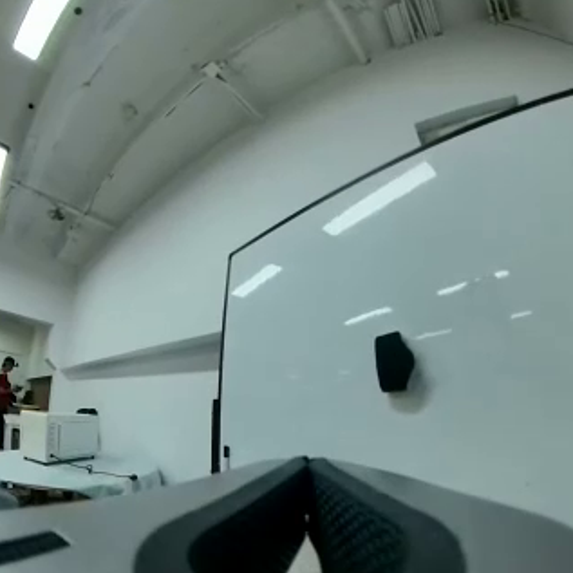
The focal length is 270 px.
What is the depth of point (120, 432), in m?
1.857
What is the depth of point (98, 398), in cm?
222.6
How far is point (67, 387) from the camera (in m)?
2.965
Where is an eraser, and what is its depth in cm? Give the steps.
Position in the image: (393, 364)
Opposite edges: (392, 333), (398, 393)
Apparent size = √((398 - 392)² + (393 - 333)²) = 60 px
Actual size ≈ 11.1 cm
Distance = focal length · actual size / apparent size = 270 · 11.1 / 60 = 50.0 cm
